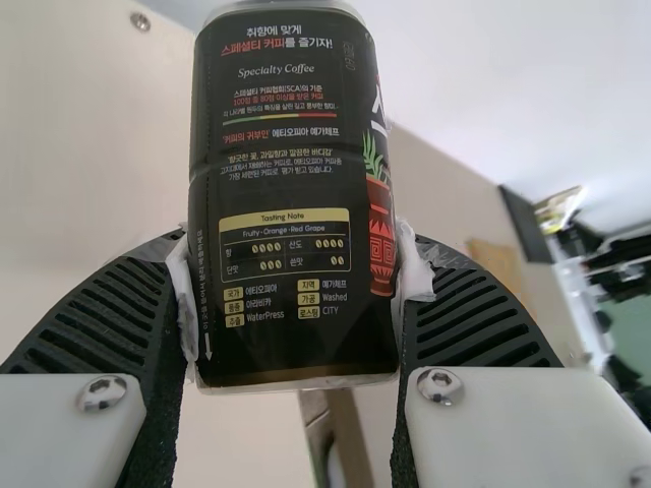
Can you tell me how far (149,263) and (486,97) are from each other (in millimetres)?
655

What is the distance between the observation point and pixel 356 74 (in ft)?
0.36

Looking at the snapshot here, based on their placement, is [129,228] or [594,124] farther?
[594,124]

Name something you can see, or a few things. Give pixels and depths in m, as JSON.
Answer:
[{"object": "dark-labelled bottle", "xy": [286, 194], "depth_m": 0.098}]

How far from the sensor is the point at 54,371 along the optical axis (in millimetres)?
73

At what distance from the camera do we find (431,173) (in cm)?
68.2

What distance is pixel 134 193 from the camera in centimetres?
24.2

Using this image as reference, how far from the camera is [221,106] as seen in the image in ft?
0.34

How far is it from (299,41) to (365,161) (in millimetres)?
37

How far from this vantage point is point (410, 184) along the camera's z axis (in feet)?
1.95

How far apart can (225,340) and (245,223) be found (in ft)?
0.09

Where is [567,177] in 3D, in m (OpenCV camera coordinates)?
(0.623, -0.171, 1.025)

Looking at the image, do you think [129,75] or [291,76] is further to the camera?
[129,75]

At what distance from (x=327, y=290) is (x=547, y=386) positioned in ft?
0.16

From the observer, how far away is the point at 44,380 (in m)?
0.06

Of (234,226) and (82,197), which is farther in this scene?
(82,197)

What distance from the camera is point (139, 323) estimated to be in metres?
0.08

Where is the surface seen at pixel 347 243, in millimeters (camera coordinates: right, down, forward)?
(5, 0, 98)
